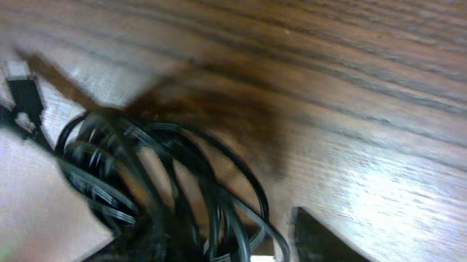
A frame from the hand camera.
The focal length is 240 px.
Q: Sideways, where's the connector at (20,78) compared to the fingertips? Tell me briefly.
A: Roughly 3.9 in to the left.
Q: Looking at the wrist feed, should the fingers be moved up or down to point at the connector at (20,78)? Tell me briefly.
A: The answer is up.
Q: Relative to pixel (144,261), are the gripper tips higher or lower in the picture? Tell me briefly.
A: In the picture, the gripper tips appear higher than pixel (144,261).
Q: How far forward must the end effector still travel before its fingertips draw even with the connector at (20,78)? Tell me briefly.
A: 1.5 in more.
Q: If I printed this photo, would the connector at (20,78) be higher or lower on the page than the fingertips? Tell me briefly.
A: The connector at (20,78) is higher in the photo.
